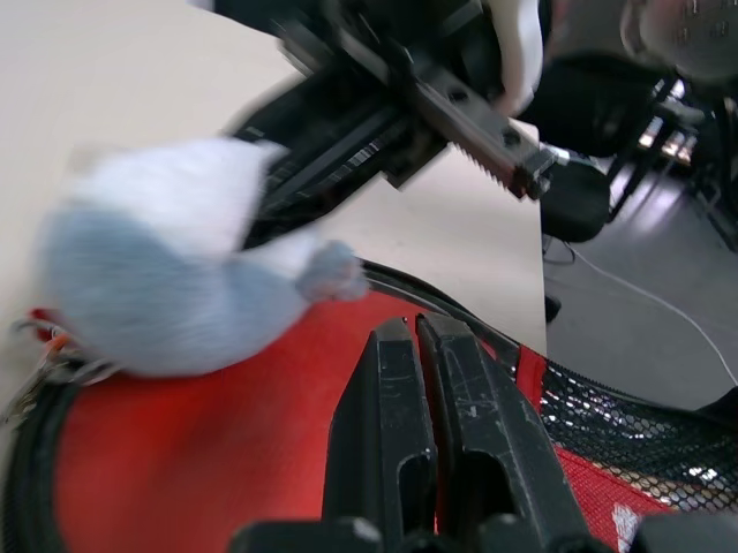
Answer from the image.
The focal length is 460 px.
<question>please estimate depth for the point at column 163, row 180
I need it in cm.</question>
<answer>10.4</answer>
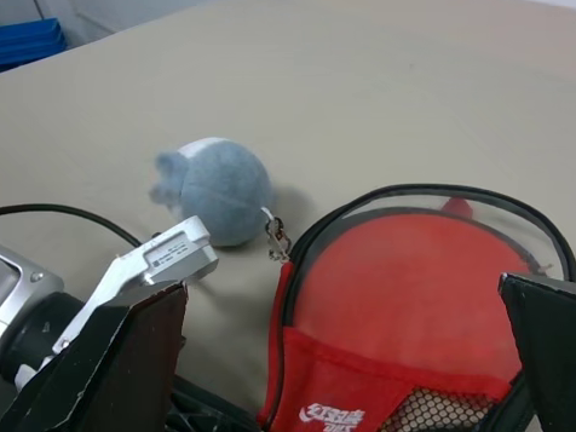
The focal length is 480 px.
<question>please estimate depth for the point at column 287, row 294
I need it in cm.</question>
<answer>29.5</answer>
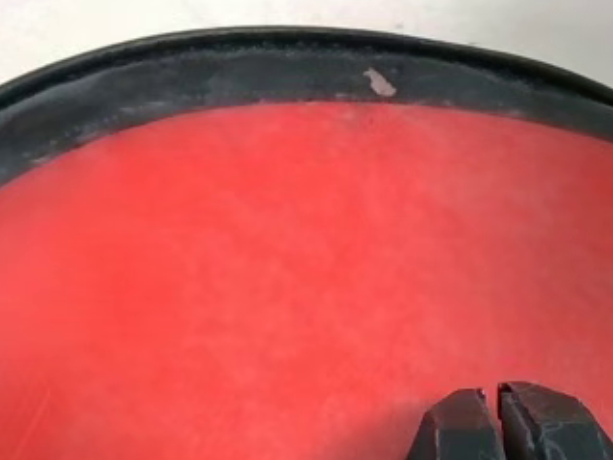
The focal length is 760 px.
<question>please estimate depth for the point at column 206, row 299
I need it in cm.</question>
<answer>11.8</answer>
